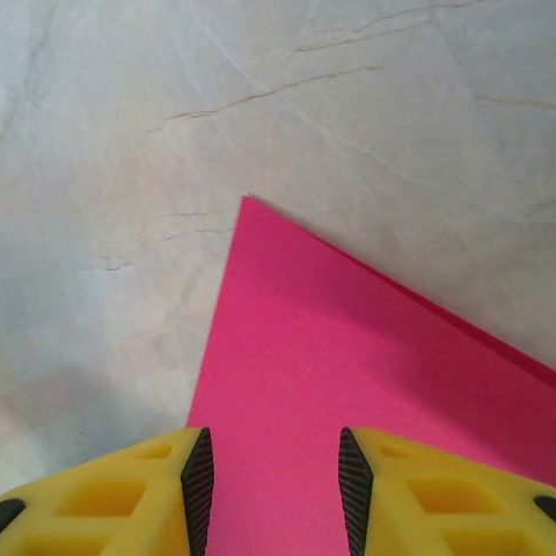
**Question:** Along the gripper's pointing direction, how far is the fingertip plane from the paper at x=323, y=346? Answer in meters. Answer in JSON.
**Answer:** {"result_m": 0.029}

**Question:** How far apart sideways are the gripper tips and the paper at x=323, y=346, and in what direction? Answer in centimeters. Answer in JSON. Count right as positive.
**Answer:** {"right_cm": 1.3}

